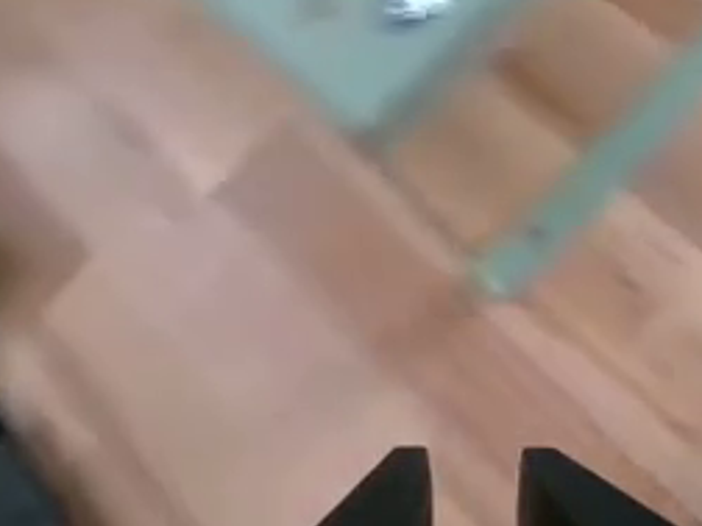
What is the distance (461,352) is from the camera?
27.6 cm

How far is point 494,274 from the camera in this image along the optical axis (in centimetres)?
27.9

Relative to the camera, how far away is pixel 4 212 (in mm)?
344

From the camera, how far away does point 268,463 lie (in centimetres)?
28.6

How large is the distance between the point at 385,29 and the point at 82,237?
0.20 meters

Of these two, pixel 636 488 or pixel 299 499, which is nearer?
pixel 636 488

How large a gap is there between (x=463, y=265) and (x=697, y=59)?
0.10 m

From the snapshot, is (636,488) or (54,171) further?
(54,171)

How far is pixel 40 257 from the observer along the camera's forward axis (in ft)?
1.10

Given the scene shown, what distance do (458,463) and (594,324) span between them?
5.8 centimetres

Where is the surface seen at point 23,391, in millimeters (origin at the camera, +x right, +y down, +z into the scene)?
(-114, 45, 321)

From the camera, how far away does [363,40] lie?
0.16 meters

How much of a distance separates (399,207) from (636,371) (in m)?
0.09

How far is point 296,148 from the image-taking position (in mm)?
313

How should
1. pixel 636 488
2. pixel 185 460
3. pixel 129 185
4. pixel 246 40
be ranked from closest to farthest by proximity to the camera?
pixel 246 40, pixel 636 488, pixel 185 460, pixel 129 185

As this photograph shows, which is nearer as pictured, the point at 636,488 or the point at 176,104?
the point at 636,488

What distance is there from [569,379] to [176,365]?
12.9cm

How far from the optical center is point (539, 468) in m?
0.10

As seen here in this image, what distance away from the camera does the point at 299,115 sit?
0.32m

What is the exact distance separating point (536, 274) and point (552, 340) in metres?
0.02

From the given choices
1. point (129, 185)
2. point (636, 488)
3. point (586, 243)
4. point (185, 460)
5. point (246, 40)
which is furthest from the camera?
point (129, 185)

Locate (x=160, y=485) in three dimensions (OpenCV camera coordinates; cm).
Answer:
(-6.2, 7.3, 29.6)

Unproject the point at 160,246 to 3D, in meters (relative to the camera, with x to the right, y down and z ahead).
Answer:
(-0.065, -0.005, 0.320)
